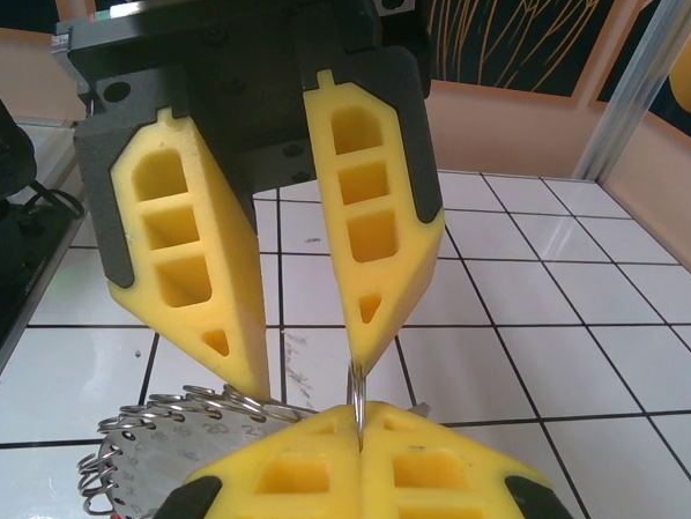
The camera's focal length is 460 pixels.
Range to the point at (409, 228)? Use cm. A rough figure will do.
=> 10
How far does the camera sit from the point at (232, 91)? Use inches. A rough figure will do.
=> 5
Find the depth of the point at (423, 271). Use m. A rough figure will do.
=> 0.10
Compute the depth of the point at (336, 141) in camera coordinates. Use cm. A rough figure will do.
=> 11
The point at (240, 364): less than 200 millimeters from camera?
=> Yep
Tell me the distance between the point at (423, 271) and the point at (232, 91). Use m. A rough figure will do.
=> 0.07
